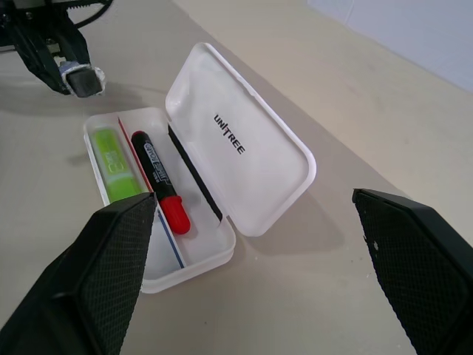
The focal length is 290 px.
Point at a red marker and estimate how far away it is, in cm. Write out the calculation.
Pixel: (170, 201)
Endpoints: (152, 186), (168, 178)
Size in pixels = sqrt((168 - 152)^2 + (186 - 178)^2) = 18 px
Actual size: about 1.7 cm
Distance from the camera = focal length * actual size / size in pixels = 290 * 1.7 / 18 = 27.4 cm
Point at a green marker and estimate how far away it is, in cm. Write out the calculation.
Pixel: (122, 185)
Endpoints: (99, 168), (125, 159)
Size in pixels = sqrt((125 - 99)^2 + (168 - 159)^2) = 28 px
Actual size: about 2.5 cm
Distance from the camera = focal length * actual size / size in pixels = 290 * 2.5 / 28 = 25.9 cm
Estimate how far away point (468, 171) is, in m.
0.378
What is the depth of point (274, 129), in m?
0.235
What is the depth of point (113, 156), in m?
0.282
